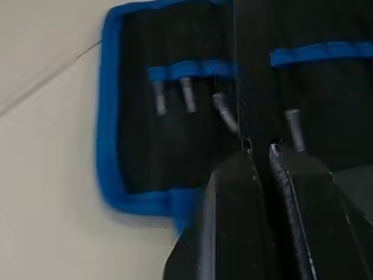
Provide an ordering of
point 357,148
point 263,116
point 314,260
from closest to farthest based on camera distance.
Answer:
point 314,260
point 263,116
point 357,148

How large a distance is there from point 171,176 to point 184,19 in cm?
11.9

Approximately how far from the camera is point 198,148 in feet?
0.73

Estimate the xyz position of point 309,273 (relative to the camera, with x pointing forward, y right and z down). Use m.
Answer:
(0.061, 0.017, 0.018)

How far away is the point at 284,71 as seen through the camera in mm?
249

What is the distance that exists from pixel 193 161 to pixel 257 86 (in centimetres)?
11.0

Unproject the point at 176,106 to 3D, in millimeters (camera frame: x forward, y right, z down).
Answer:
(240, -5, -18)

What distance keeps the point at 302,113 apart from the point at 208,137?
0.05 metres

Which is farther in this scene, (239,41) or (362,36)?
(362,36)

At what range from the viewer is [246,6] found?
5.23 inches

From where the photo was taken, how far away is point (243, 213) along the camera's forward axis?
0.224 ft

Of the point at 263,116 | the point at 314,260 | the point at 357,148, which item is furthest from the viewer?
the point at 357,148

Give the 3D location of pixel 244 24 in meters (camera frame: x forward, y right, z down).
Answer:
(0.128, 0.017, -0.034)

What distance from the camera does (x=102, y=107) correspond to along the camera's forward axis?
245 millimetres

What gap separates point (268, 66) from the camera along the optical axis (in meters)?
0.12

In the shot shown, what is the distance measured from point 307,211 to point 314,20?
23.3cm

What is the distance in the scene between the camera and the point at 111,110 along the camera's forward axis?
243 millimetres

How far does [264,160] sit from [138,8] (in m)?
0.23

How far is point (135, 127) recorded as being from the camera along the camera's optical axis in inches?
9.23

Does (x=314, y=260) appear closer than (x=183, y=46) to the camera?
Yes

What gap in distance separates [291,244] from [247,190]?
0.036ft

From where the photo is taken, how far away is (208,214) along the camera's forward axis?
70 mm

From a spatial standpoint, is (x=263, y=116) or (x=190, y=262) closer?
(x=190, y=262)
